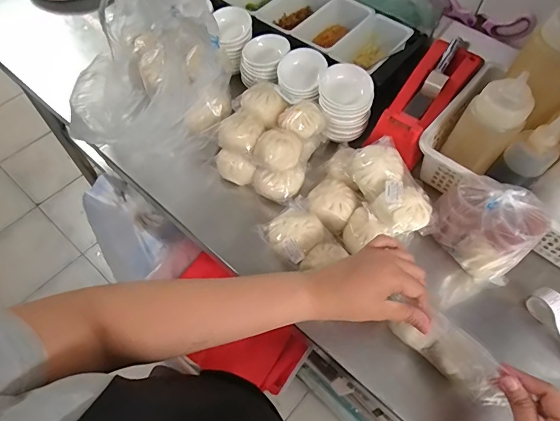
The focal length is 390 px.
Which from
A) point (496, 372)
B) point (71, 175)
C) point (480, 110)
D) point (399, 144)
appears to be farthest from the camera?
point (71, 175)

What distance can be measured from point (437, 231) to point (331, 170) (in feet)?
0.52

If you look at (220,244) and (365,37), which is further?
(220,244)

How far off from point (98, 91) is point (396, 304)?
0.40 meters

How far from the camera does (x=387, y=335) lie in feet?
1.57

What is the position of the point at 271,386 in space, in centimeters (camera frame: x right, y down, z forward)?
(-1.4, 29.2, 64.3)

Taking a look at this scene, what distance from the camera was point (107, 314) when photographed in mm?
322

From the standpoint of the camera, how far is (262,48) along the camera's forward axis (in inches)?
23.54

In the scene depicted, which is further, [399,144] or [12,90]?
[12,90]

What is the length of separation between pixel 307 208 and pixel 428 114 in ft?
0.69

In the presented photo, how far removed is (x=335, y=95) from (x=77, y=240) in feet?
4.25

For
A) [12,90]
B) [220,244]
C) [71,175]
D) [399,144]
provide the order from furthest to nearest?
[12,90]
[71,175]
[220,244]
[399,144]

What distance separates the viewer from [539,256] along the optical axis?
0.51 metres

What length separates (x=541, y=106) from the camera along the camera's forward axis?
45.1 cm

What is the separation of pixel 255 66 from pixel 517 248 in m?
0.42

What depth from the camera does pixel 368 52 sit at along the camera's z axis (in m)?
0.65

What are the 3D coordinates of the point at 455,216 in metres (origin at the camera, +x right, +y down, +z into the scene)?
(0.206, 0.007, 0.454)

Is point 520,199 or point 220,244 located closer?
point 520,199

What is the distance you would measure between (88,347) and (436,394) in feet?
1.27

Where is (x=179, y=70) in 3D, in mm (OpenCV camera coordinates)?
(-100, -139, 386)

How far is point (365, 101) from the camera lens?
535mm

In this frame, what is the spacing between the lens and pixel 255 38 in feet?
1.98

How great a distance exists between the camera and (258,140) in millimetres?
492
